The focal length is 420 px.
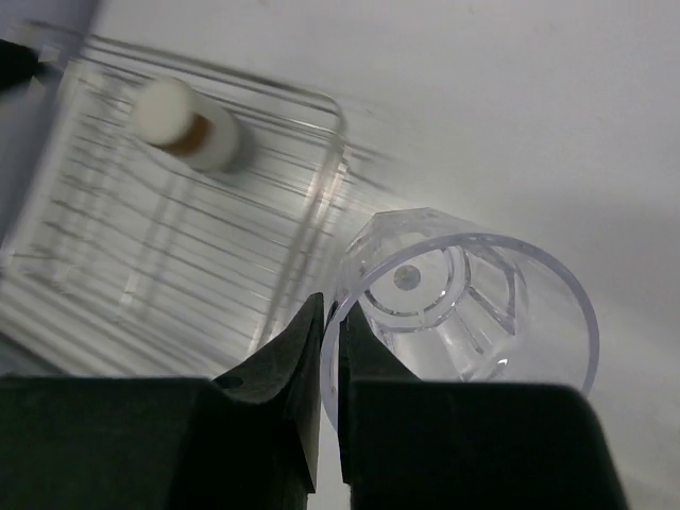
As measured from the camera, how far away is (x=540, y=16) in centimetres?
39.4

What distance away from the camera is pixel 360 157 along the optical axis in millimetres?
431

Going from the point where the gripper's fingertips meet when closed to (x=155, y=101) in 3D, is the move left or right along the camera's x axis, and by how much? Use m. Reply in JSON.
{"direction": "left", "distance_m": 0.165}

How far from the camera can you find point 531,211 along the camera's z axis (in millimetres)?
384

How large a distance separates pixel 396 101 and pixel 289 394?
0.406 meters

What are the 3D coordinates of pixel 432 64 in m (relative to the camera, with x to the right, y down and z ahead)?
(0.085, -0.190, 0.418)

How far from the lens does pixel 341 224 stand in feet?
1.415

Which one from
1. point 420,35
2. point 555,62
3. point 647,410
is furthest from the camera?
point 420,35

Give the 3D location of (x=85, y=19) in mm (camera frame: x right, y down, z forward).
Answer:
(-348, -308, 546)

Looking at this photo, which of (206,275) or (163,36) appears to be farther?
(163,36)

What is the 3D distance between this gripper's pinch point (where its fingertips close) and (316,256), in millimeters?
289

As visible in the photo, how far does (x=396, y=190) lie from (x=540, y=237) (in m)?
0.141

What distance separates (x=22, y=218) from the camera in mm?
548

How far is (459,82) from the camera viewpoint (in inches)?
16.15

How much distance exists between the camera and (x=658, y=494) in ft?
1.119

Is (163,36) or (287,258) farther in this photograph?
(163,36)

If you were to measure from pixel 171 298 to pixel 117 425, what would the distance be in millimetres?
484

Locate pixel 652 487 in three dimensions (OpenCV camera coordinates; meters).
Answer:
(0.252, 0.195, 0.343)

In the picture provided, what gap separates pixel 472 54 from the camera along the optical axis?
409 mm

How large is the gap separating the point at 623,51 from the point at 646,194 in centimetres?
13.3

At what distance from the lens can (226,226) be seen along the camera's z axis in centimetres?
46.6

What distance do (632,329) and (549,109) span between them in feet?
0.689

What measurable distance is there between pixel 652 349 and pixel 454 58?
0.321 meters

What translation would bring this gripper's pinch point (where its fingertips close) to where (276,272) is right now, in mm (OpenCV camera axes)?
(-72, 3, 297)

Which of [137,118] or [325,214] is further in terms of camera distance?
[325,214]

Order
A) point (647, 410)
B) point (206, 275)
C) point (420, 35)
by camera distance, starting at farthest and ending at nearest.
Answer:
1. point (206, 275)
2. point (420, 35)
3. point (647, 410)

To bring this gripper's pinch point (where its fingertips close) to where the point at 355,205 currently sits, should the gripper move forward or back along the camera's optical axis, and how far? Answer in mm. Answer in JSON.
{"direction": "forward", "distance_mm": 280}
